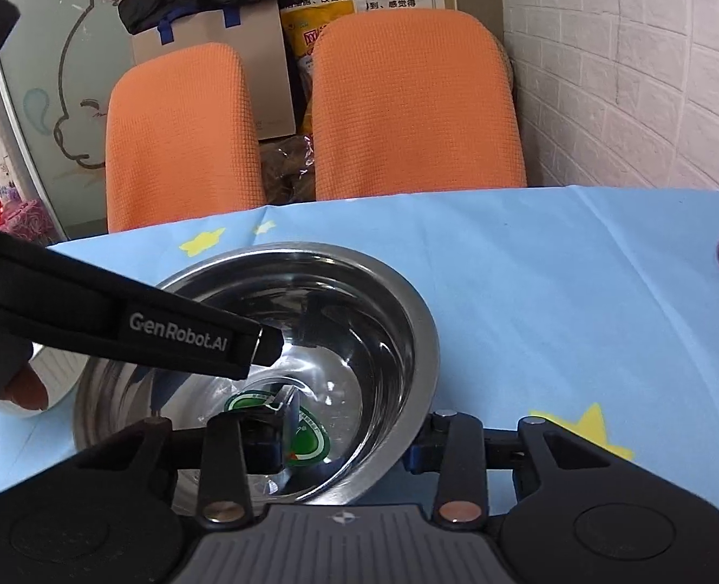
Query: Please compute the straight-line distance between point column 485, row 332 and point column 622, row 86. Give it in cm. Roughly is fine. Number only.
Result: 54
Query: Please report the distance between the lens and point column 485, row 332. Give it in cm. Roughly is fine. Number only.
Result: 19
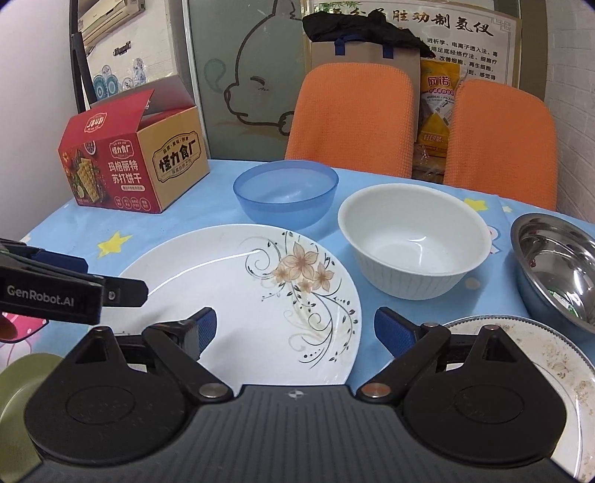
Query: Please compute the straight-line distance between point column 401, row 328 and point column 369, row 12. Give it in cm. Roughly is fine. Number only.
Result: 125
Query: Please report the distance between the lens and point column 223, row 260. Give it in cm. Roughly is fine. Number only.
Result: 22
